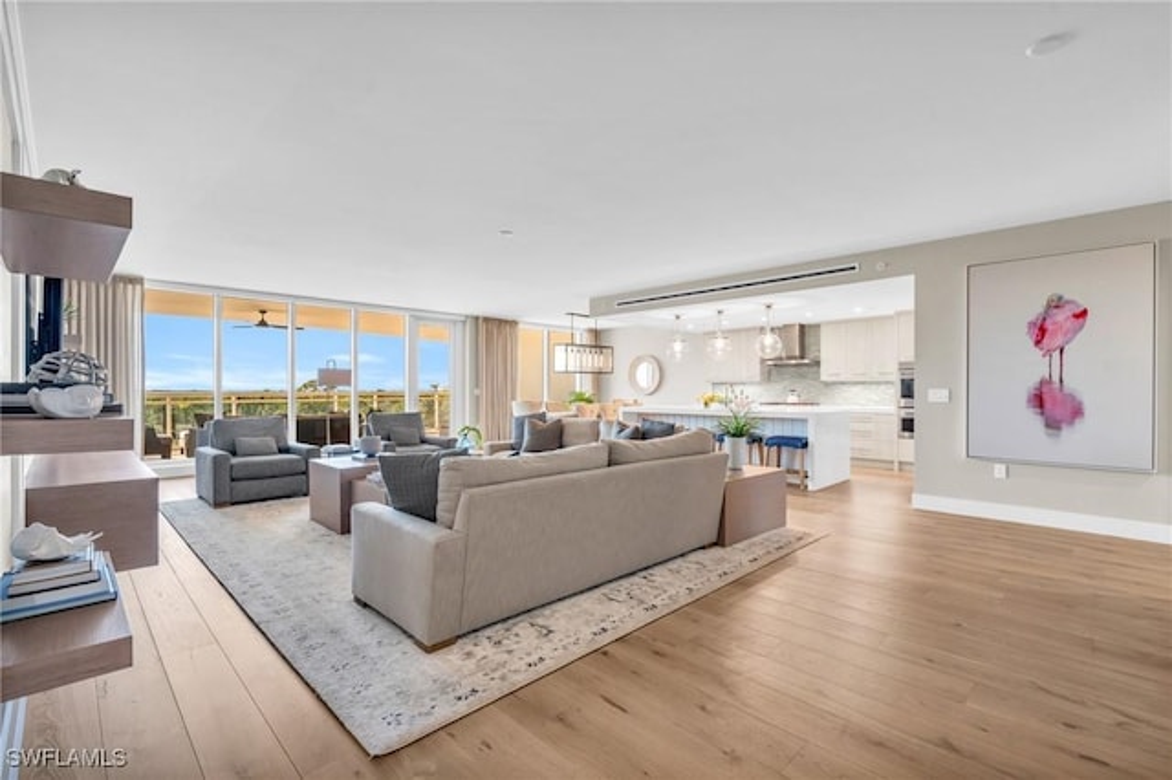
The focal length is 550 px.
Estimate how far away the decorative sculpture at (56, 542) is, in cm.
129.5
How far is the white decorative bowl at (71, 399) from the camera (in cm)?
105.4
